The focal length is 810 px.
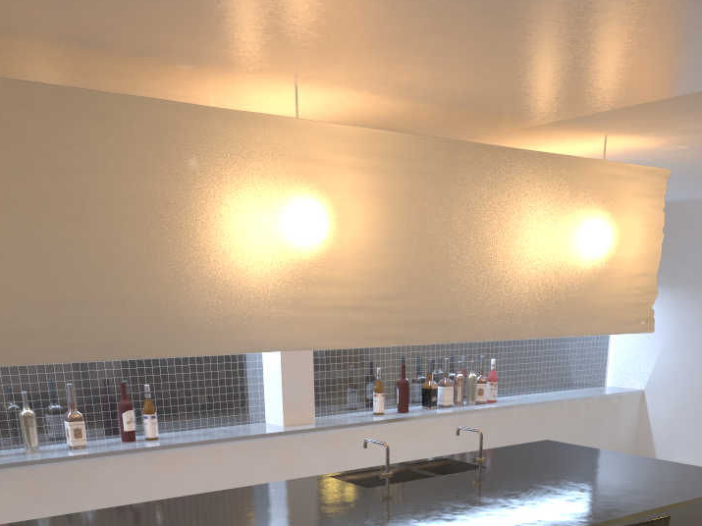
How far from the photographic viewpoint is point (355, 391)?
10.4 feet

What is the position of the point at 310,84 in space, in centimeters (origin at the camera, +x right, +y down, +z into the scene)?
(-7, -31, 176)

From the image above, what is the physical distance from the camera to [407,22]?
54.6 inches

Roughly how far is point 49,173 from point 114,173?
0.11m

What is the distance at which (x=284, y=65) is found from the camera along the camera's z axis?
5.32ft

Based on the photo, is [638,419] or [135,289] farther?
[638,419]

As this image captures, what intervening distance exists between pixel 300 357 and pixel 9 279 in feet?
5.17

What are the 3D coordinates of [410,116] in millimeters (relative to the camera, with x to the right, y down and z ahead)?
(134, -298, 2044)

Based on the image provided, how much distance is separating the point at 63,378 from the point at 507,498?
4.65 ft

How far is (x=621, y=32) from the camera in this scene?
1437 mm

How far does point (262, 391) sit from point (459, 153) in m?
1.31

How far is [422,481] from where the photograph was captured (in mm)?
2164

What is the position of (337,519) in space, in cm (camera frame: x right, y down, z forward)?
(-3, 55, 177)

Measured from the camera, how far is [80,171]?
1474 mm

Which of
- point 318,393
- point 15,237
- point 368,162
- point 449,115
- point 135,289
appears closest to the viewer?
point 15,237

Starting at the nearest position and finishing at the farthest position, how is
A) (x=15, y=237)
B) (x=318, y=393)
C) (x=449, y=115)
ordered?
(x=15, y=237) < (x=449, y=115) < (x=318, y=393)

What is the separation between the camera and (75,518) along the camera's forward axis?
1.81 metres

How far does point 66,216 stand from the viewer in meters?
1.45

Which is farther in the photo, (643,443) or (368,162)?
(643,443)

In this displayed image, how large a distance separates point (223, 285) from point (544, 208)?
87cm

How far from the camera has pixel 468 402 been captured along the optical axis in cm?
337

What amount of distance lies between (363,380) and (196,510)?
140 cm
